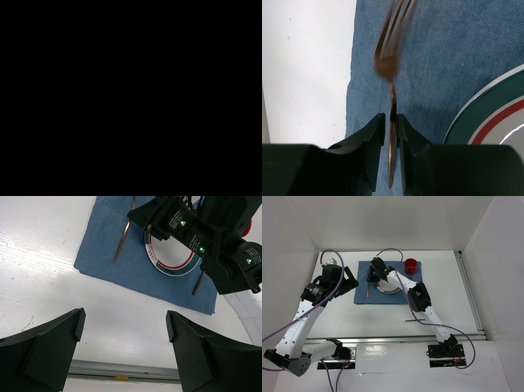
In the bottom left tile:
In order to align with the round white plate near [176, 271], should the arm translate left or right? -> Right
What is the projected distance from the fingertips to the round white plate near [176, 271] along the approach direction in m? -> ~0.272 m
